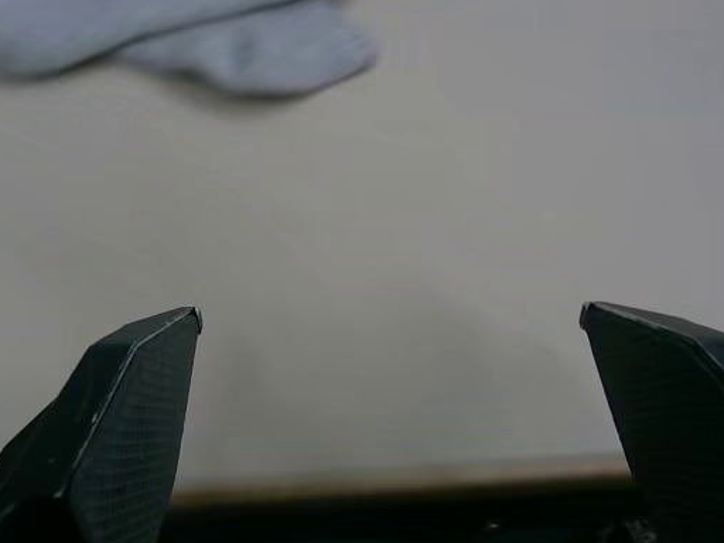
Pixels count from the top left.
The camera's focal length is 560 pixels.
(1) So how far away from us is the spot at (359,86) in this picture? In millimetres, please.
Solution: Around 188 mm.
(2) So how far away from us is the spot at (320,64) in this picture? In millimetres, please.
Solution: Around 189 mm.
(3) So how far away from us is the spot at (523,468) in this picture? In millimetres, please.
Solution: Around 109 mm.
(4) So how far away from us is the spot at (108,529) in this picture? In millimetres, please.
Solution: Around 59 mm.
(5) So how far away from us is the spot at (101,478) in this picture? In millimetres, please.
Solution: Around 59 mm.
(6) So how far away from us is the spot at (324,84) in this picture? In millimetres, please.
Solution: Around 185 mm.
